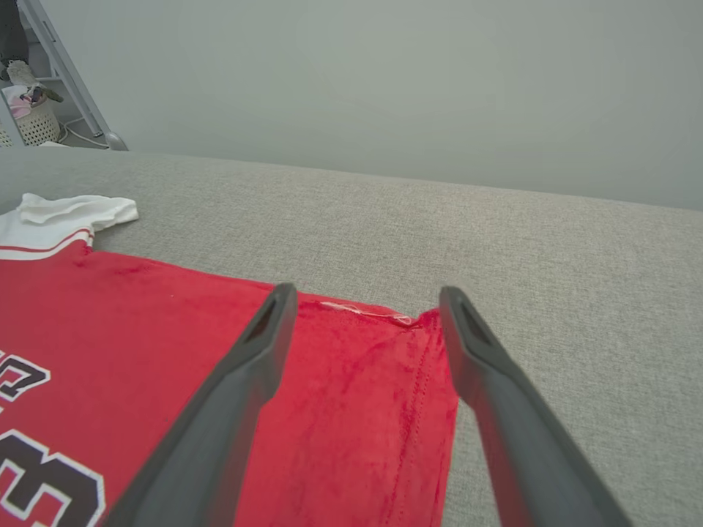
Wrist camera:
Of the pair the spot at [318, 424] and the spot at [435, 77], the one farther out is the spot at [435, 77].
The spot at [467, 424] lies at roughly 180 mm from the camera.
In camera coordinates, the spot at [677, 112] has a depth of 390 mm.
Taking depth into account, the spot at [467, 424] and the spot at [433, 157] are 424 mm apart.
